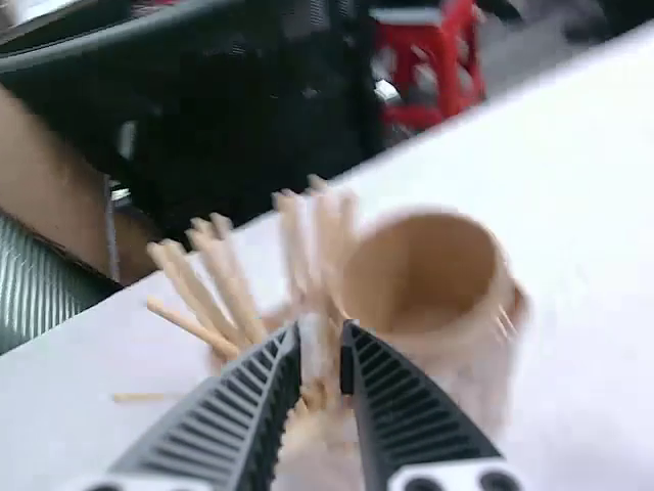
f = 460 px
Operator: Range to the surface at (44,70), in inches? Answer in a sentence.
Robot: The range from the camera to the surface at (44,70) is 20.6 inches.
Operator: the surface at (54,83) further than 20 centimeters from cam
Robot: yes
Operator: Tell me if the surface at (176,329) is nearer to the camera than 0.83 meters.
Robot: yes
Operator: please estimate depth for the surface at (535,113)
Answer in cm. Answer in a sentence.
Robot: The distance from the camera to the surface at (535,113) is 48.8 centimeters.
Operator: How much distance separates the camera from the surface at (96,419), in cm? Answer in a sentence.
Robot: The surface at (96,419) sits 42.3 centimeters from the camera.
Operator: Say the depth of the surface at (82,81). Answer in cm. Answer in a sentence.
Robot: The surface at (82,81) has a depth from the camera of 55.7 centimeters.
